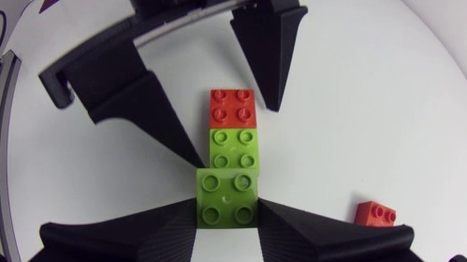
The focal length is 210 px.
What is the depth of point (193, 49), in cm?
20.1
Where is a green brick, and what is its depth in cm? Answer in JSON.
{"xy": [226, 185], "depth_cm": 10.5}
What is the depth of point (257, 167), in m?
0.129
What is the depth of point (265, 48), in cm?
13.0
